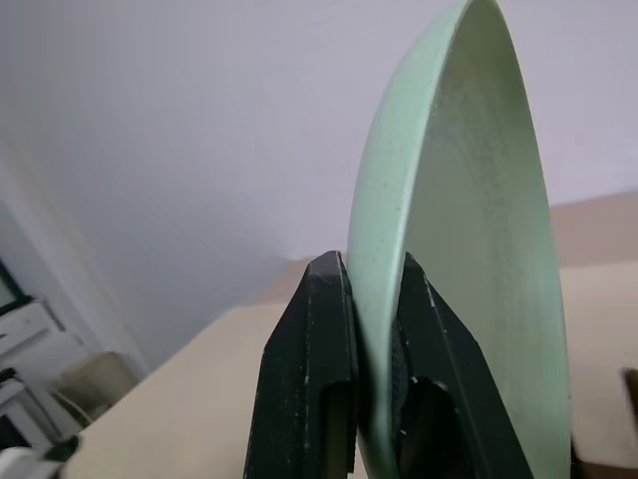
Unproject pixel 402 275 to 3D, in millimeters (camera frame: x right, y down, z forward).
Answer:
(16, 7, 71)

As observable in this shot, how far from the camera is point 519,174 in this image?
19.1cm

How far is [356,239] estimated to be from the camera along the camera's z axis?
0.072 metres

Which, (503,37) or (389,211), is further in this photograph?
(503,37)

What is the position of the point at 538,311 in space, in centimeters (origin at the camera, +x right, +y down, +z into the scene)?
(11.5, 3.7, 20.0)

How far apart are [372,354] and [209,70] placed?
2.776ft

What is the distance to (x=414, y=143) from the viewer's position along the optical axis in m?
0.067

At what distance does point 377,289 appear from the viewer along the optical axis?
6.6cm

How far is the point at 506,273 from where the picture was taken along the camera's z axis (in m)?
0.194

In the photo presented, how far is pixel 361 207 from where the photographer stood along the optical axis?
0.073 metres

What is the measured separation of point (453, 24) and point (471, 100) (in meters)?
0.080

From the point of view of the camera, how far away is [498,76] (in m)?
0.153

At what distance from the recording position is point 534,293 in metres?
0.201

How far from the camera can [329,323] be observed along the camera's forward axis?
63 mm

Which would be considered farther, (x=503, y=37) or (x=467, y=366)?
(x=503, y=37)

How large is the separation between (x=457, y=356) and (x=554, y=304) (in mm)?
178

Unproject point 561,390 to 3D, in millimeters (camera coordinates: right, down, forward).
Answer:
(120, 73, 188)

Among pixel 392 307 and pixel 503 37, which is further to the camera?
pixel 503 37

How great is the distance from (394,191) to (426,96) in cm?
1.8

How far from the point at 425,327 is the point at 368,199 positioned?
0.97 inches
